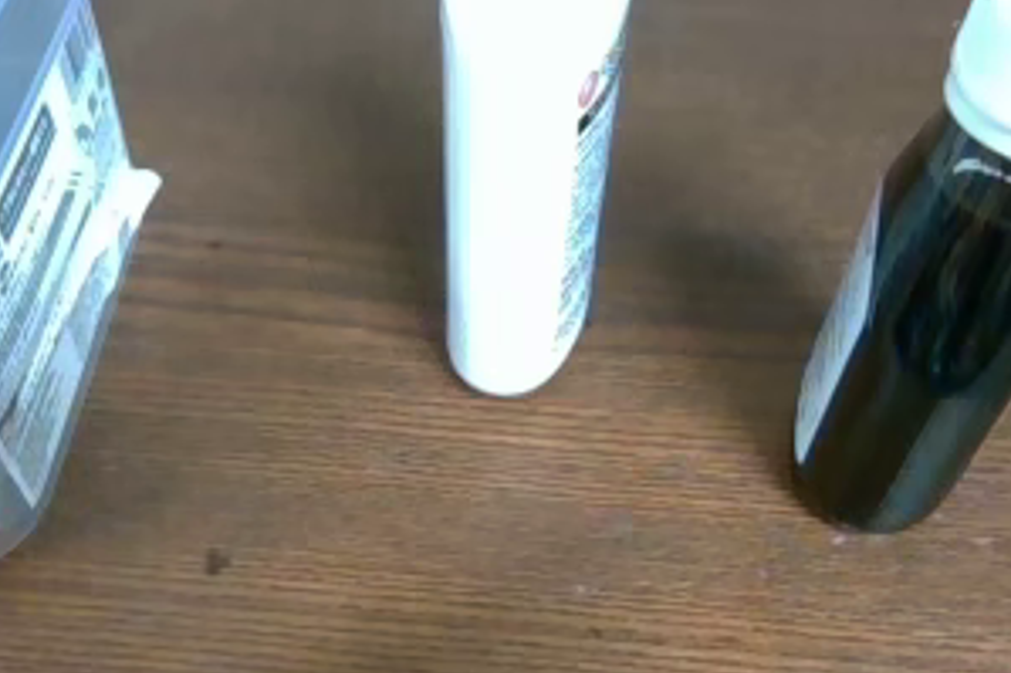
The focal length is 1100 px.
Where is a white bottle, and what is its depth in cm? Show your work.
Pixel: (512, 211)
Opposite edges: (448, 126), (610, 126)
Apparent size = 610 − 448 = 162 px
Physical size ≈ 2.8 cm
Depth = focal length × physical size / apparent size = 1100 × 2.8 / 162 = 19.0 cm
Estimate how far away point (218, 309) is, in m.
0.26
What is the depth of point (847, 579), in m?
0.23
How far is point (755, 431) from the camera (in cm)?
24.6
